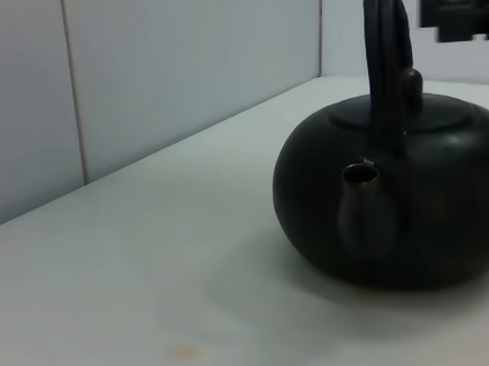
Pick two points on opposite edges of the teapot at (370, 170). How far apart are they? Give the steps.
True span: about 11.3 cm
Edge pixels: (288, 236), (459, 100)
Span in the image = sqrt((459 - 288)^2 + (236 - 100)^2) = 218 px
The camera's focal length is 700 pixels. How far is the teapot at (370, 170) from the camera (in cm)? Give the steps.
Depth = focal length * true span / span in the image = 700 * 11.3 / 218 = 36.3 cm
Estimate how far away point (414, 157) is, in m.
0.338
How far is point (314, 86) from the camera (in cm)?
80.2
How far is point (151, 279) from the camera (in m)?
0.409
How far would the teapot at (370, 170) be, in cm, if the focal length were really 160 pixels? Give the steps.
Depth = focal length * true span / span in the image = 160 * 11.3 / 218 = 8.3 cm
